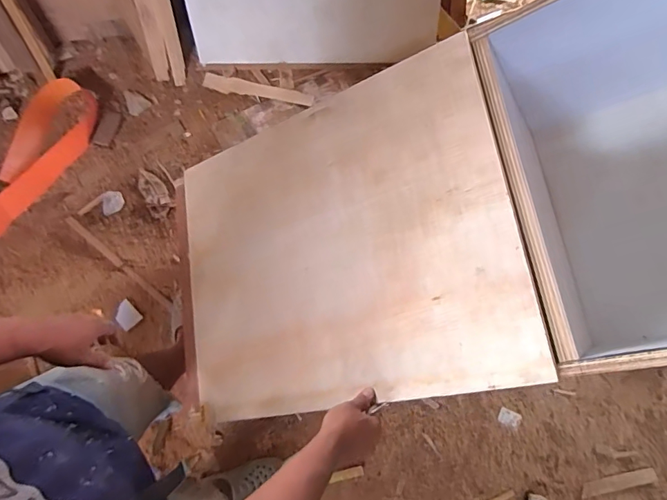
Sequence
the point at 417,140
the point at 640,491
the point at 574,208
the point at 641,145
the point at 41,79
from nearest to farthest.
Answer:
the point at 417,140
the point at 641,145
the point at 574,208
the point at 640,491
the point at 41,79

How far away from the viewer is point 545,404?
140.4cm

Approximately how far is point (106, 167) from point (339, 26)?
3.302 ft

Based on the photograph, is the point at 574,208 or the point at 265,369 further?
the point at 574,208

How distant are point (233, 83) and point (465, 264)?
1.337m

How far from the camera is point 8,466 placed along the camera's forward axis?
347 mm

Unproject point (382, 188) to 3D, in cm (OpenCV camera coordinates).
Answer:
(8.9, -11.1, 78.7)

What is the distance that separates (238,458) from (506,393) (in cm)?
86.9

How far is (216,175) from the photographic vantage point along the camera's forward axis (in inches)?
41.33

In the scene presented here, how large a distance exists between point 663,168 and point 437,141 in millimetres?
635

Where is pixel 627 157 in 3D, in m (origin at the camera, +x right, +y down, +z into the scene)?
(0.701, -0.220, 1.017)

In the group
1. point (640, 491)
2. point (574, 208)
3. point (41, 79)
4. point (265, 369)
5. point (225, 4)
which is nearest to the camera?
point (265, 369)

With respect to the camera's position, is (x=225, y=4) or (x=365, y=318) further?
(x=225, y=4)

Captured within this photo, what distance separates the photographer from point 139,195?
160.8 centimetres

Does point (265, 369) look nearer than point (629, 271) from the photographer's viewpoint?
Yes

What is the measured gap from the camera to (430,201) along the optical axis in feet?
2.412

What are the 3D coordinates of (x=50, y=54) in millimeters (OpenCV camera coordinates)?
(-1099, -762, 1777)

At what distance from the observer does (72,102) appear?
5.749 ft

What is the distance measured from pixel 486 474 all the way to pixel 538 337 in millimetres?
904

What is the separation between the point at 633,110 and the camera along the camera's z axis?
0.986 meters

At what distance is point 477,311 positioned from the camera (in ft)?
2.179

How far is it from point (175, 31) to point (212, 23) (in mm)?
152

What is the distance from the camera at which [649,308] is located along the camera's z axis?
3.292 ft
